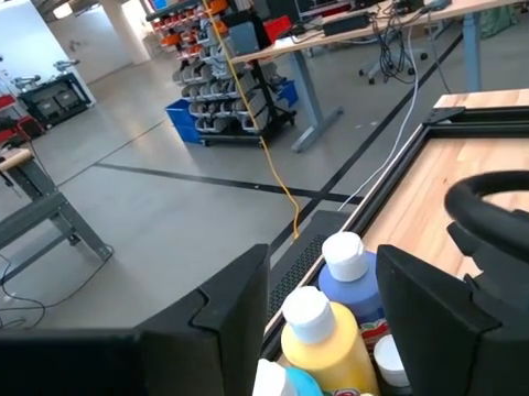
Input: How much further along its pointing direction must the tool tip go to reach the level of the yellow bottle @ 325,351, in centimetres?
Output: 6.9 centimetres.
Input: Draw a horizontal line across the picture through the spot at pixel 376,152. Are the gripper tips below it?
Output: Yes.
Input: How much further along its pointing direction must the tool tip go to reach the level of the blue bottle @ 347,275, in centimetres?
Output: 11.0 centimetres.
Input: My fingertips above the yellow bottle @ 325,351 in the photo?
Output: Yes.
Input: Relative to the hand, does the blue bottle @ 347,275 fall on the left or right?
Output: Right.
